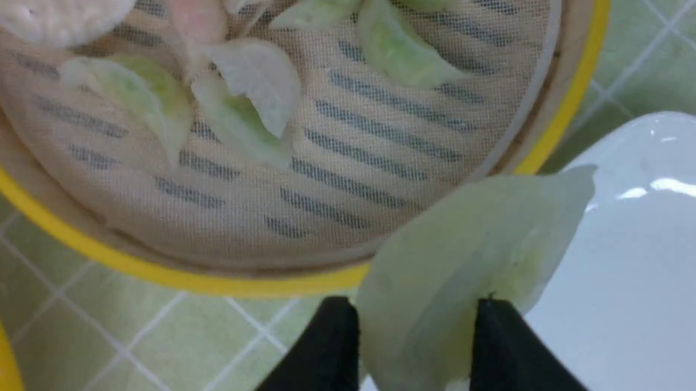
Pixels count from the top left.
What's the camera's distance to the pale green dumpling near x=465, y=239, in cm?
I'd estimate 12.6 cm.

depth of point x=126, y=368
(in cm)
About 30.7 cm.

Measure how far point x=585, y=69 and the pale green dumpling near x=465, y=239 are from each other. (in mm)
Estimated: 146 mm.

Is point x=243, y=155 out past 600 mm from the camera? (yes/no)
No

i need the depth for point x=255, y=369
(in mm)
That's 307 mm.

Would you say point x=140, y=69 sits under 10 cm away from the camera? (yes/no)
No

